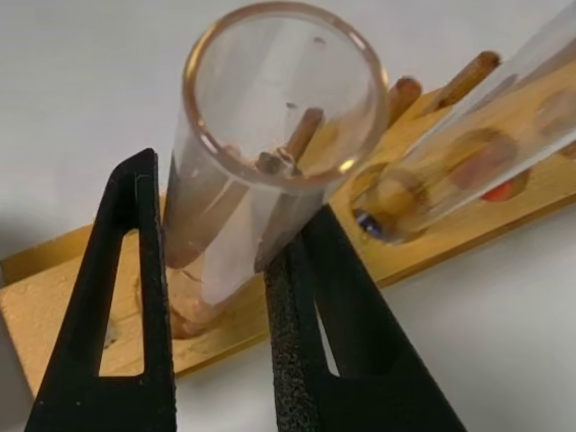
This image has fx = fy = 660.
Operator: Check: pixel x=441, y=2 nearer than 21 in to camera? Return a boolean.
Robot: True
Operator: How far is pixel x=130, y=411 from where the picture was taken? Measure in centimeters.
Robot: Its depth is about 7.6 cm.
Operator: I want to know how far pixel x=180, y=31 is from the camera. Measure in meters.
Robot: Close to 0.283 m.
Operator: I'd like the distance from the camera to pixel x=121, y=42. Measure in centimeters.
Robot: I'd estimate 27.5 cm.
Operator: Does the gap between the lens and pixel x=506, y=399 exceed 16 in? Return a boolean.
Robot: False
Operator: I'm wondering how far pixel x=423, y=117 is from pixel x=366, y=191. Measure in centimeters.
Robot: About 3.4 cm, straight-line.
